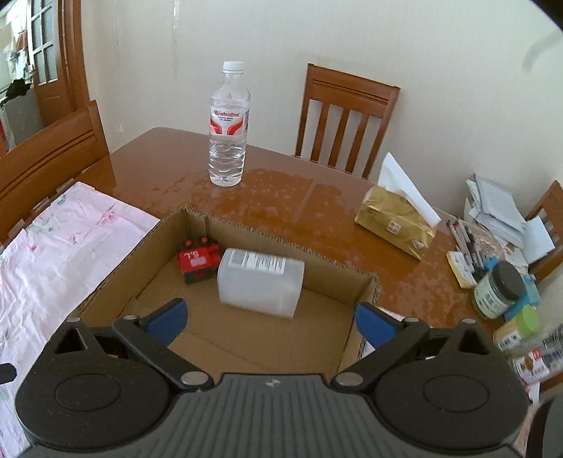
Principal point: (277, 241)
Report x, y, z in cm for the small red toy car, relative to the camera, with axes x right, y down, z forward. [-8.5, 1.7, 29.7]
